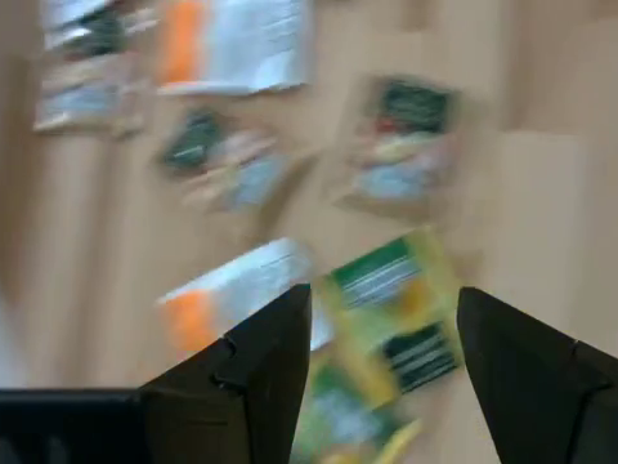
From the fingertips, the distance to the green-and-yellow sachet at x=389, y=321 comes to 11.9 centimetres.
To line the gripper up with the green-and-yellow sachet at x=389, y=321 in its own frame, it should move 0.8 centimetres to the right and 6.5 centimetres down.
